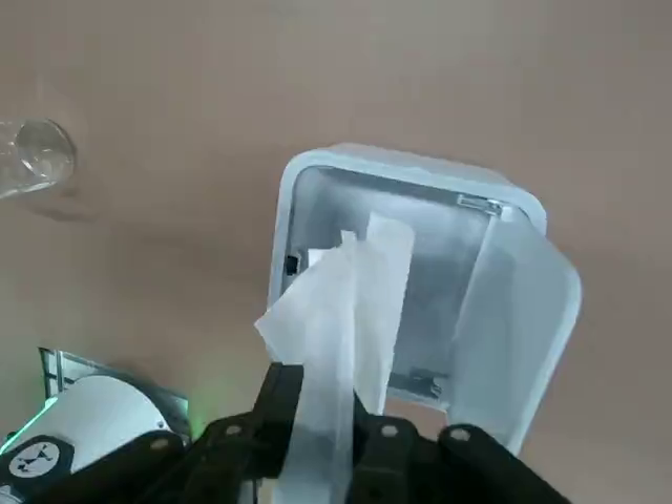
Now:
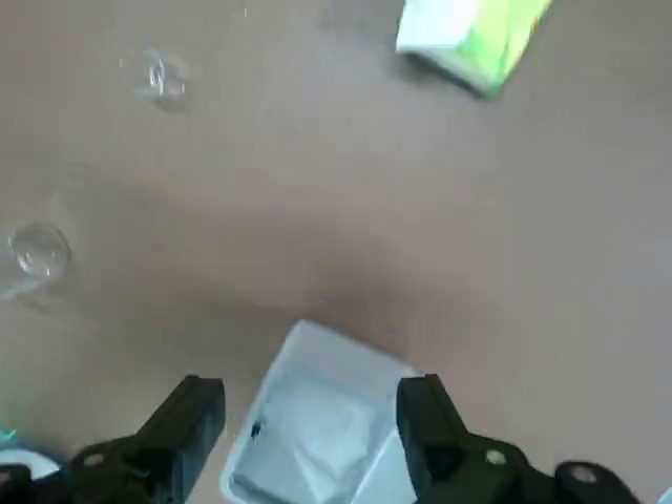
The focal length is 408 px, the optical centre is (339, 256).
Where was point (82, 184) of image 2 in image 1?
[58, 54]
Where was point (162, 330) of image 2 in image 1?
[188, 210]
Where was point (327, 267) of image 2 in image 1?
[356, 66]
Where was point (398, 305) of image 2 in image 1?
[464, 91]
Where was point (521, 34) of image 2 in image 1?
out of view
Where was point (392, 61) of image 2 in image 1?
out of view
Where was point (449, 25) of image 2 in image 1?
out of view
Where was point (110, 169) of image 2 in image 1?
[80, 23]
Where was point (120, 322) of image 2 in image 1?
[144, 213]
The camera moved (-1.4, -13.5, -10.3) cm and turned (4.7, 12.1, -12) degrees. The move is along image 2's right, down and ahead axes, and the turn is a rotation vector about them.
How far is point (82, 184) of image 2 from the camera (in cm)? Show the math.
In image 1: (58, 54)
Lens distortion: small
Without the rotation = (58, 54) rotated by (-4.7, -12.1, 12) degrees = (-18, -7)
Disparity in y = -7 - 184 = -191 px
Pixels from centre = -7 - 256 = -263 px
Depth = (focal length * move down - pixels from centre * move ahead) / disparity = (408 * (-13.5) - (-263) * (-10.3)) / (-191) = (-5508 - 2708.9) / (-191) = -8216.9 / (-191) = 43.0 cm
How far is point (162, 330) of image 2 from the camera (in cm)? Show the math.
In image 1: (188, 210)
Lens distortion: small
Without the rotation = (188, 210) rotated by (-4.7, -12.1, 12) degrees = (94, 198)
Disparity in y = 198 - 330 = -132 px
Pixels from centre = 198 - 256 = -58 px
Depth = (focal length * move down - pixels from centre * move ahead) / disparity = (408 * (-13.5) - (-58) * (-10.3)) / (-132) = (-5508 - 597.4) / (-132) = -6105.4 / (-132) = 46.3 cm
